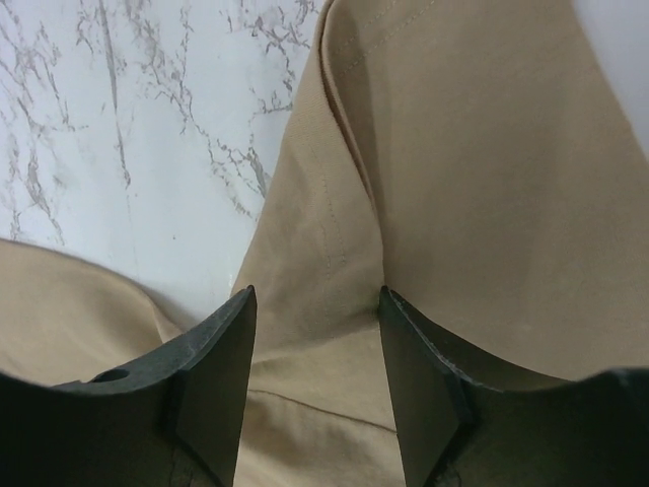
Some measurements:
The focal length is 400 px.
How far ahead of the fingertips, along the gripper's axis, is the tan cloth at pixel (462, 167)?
Around 2 cm forward.
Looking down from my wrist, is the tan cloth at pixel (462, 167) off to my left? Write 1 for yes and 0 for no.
0
